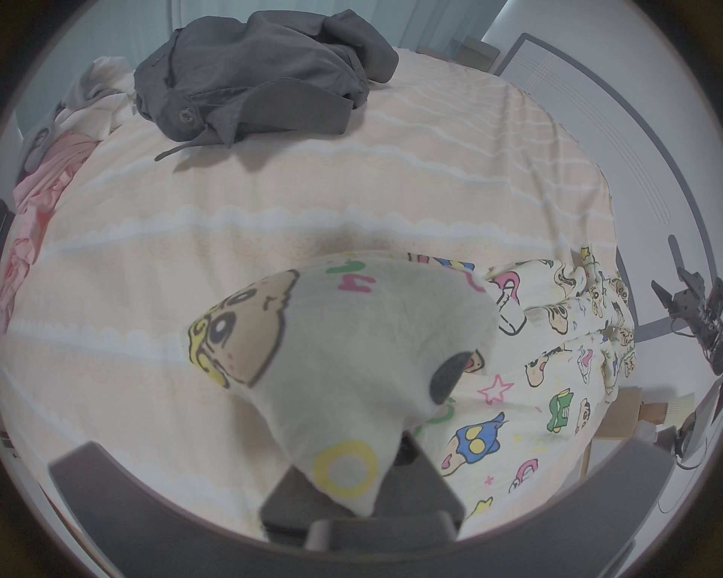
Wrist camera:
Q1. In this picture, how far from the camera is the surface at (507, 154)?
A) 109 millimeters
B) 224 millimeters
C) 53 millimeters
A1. B)

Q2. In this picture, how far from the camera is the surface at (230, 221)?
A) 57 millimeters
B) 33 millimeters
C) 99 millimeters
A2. C)

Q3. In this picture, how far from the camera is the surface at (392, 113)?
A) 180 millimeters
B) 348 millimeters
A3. A)

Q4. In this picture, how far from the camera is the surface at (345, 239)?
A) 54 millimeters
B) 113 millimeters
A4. B)

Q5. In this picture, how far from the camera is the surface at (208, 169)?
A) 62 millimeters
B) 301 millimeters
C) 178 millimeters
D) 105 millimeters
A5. D)

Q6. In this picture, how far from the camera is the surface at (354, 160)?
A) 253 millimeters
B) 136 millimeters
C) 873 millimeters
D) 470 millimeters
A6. B)

